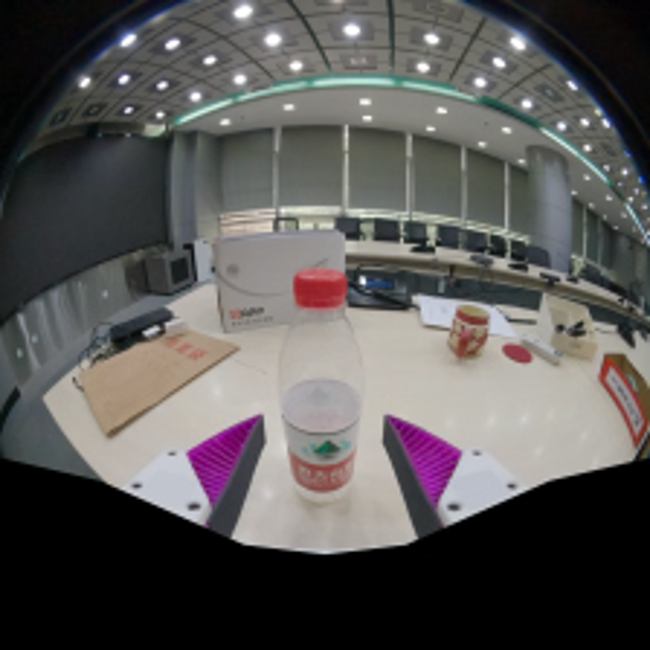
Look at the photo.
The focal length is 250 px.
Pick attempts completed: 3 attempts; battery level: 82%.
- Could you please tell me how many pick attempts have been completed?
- 3 pick attempts have been completed.
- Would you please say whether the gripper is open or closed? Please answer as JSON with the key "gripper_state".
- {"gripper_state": "open"}
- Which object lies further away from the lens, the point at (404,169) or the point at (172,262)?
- the point at (404,169)
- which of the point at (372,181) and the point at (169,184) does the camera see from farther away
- the point at (372,181)
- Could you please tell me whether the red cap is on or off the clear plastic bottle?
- The red cap is on the bottle.
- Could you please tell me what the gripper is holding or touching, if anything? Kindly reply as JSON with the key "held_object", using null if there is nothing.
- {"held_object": null}
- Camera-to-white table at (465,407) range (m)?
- 0.35 m
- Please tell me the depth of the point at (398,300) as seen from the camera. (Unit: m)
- 0.72 m
